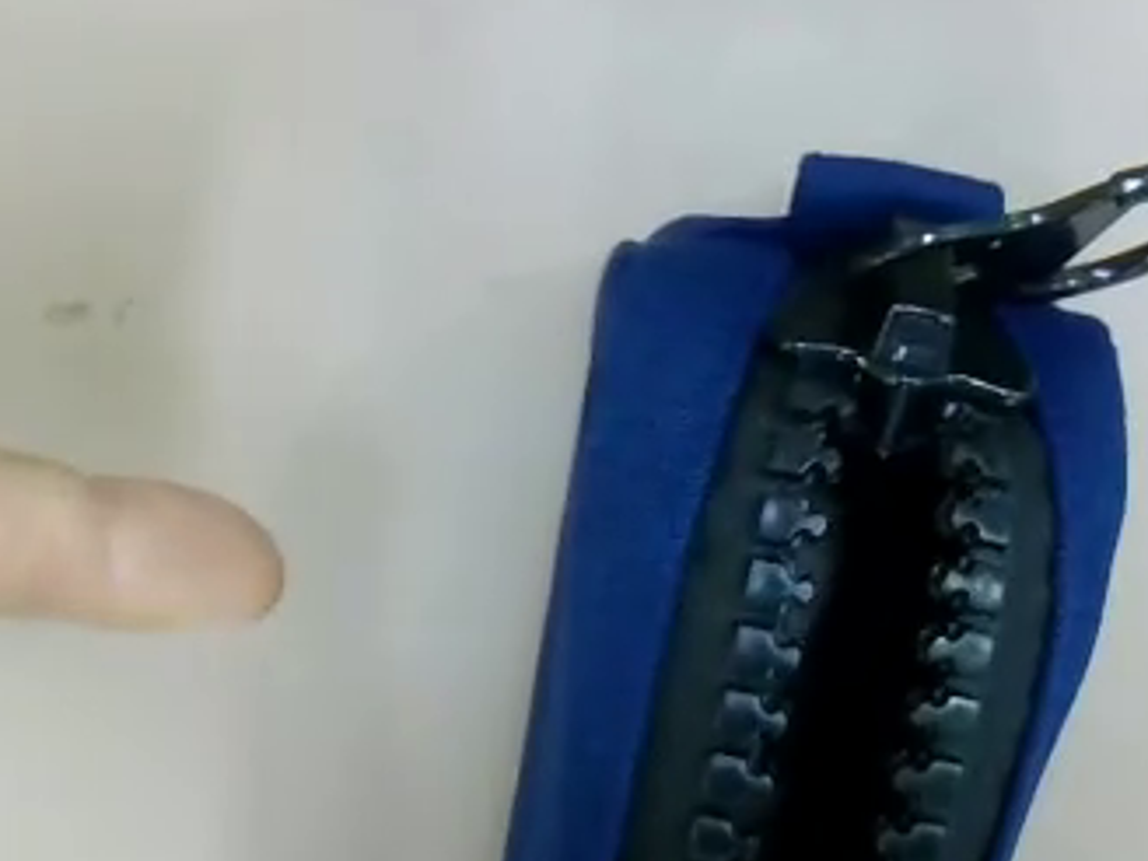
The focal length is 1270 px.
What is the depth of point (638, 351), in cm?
15.4
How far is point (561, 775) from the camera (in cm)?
16.0
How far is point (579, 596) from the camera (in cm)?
15.6
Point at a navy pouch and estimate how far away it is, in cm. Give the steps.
Pixel: (852, 481)
Endpoints: (542, 654), (1019, 817)
Size in pixels = √((1019 − 542)² + (817 − 654)²) = 504 px
True size ≈ 6.4 cm
Distance = focal length × true size ÷ size in pixels = 1270 × 6.4 ÷ 504 = 16.1 cm
